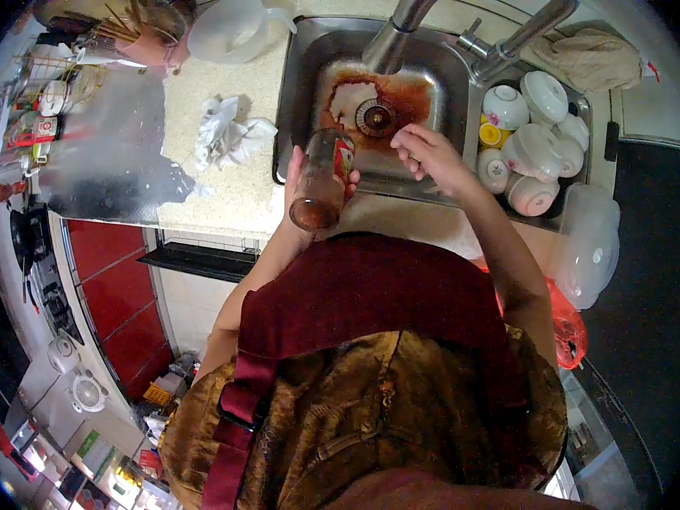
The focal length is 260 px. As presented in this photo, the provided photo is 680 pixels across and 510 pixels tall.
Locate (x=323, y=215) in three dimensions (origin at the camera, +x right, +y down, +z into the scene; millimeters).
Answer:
(-19, -47, 308)

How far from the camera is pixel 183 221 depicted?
510mm

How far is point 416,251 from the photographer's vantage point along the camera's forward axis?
1.037 ft

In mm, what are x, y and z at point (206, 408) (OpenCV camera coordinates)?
(-113, 130, 171)

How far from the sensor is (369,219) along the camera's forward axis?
0.489 m

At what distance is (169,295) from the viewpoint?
1.452 meters

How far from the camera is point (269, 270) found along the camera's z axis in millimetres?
360

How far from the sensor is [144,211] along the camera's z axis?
0.512 metres

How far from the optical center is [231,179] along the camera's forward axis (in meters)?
0.475

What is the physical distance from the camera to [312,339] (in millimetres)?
195

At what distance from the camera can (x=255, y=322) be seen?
0.674 ft

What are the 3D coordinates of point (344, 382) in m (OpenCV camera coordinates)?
(0.004, 0.093, 0.174)
